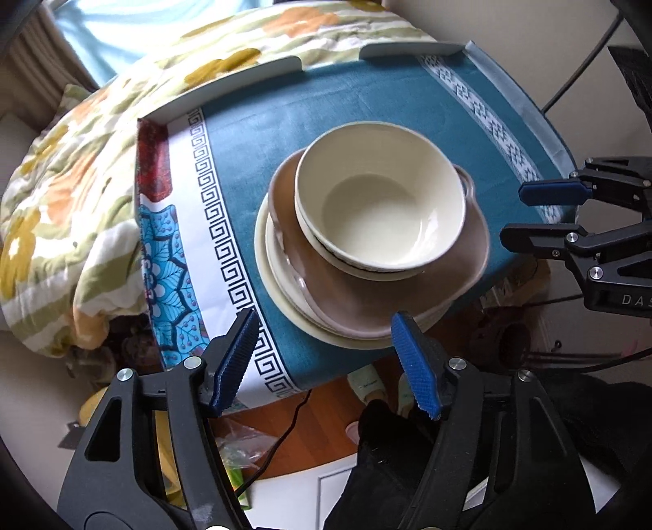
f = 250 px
* **the teal-clothed table at pixel (359, 98)–pixel (327, 295) distance:** 10.8 inches.
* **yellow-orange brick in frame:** No.
* **the brown wavy-edged plate at pixel (367, 302) depth from viewpoint:** 6.2 inches.
